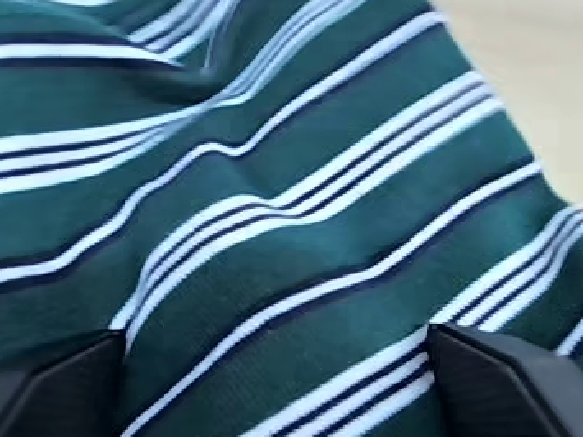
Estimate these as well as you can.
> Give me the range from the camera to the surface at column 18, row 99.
About 11.4 cm.
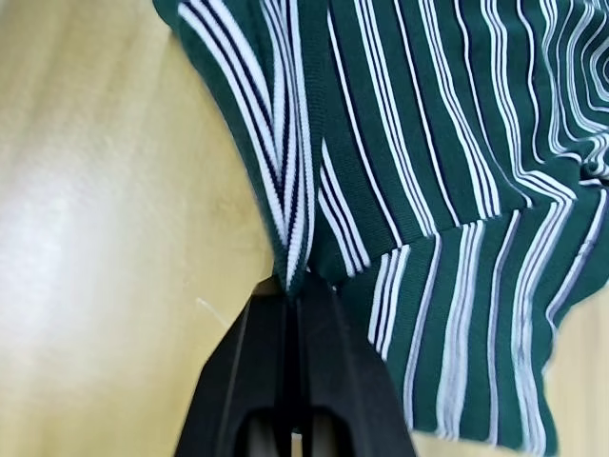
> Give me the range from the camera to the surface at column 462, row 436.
About 11.9 cm.
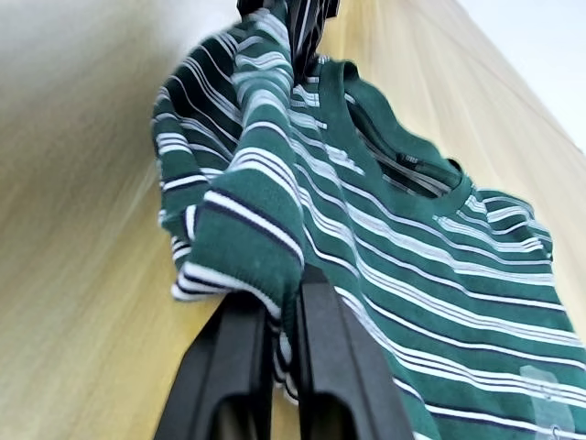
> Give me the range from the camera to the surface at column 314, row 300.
About 6.7 cm.
